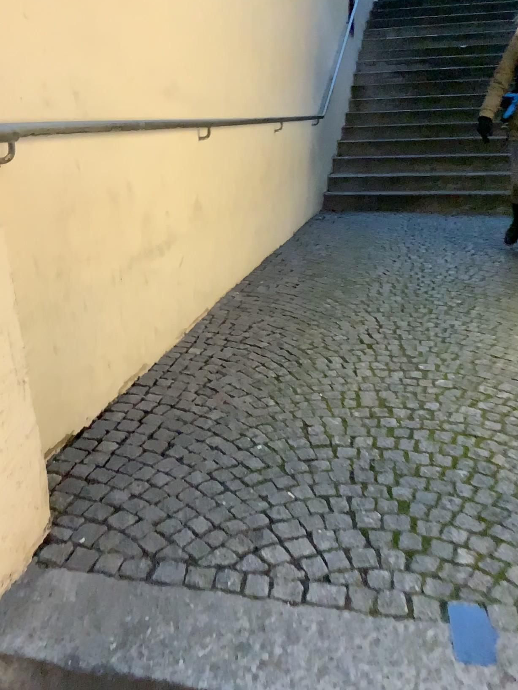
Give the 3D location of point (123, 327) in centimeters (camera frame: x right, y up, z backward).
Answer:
(-46, 6, -227)

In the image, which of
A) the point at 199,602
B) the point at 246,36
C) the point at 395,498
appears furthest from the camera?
the point at 246,36

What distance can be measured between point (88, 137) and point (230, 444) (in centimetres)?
102

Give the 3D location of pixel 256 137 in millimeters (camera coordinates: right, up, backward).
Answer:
(-18, 1280, -4163)

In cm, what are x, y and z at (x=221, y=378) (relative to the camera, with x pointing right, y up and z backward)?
(-14, -12, -244)

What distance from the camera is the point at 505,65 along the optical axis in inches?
164

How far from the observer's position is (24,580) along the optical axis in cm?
140

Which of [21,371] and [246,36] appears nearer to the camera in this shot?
[21,371]

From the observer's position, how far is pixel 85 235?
6.52ft

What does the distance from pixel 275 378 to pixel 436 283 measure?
168 cm

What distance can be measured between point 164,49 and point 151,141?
1.20ft

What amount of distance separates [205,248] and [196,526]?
1.86 meters

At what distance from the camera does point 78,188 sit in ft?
6.37

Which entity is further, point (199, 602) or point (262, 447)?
point (262, 447)

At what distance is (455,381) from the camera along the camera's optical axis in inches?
95.5

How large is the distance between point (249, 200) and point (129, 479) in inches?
102

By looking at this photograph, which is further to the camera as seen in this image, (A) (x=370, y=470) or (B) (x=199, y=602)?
(A) (x=370, y=470)

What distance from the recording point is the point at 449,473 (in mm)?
1816

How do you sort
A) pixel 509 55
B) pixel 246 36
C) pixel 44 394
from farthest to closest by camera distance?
1. pixel 509 55
2. pixel 246 36
3. pixel 44 394

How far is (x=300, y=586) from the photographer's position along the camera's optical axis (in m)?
1.38

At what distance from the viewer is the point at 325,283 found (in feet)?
12.4

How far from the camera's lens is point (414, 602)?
4.38ft

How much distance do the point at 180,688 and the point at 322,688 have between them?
25cm
